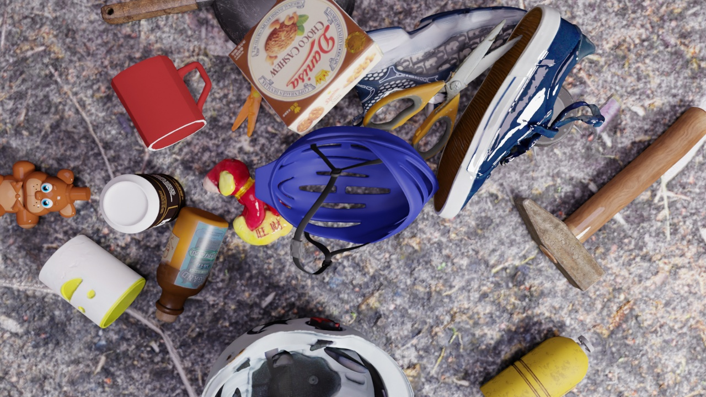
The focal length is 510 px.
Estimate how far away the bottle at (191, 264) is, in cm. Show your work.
Endpoints: (207, 211), (163, 321)
Actual size ≈ 16.5 cm
Apparent size = sqrt((207 - 163)^2 + (321 - 211)^2) = 118 px
Depth = focal length * actual size / apparent size = 510 * 16.5 / 118 = 71.3 cm
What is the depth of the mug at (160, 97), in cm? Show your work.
Endpoints: (146, 58), (190, 135)
Actual size ≈ 11.8 cm
Apparent size = sqrt((190 - 146)^2 + (135 - 58)^2) = 89 px
Depth = focal length * actual size / apparent size = 510 * 11.8 / 89 = 67.6 cm
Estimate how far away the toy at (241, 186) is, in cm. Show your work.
Endpoints: (215, 164), (274, 241)
Actual size ≈ 13.4 cm
Apparent size = sqrt((274 - 215)^2 + (241 - 164)^2) = 97 px
Depth = focal length * actual size / apparent size = 510 * 13.4 / 97 = 70.5 cm
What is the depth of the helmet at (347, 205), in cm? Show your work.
Endpoints: (291, 256), (434, 174)
Actual size ≈ 20.3 cm
Apparent size = sqrt((434 - 291)^2 + (256 - 174)^2) = 165 px
Depth = focal length * actual size / apparent size = 510 * 20.3 / 165 = 62.7 cm
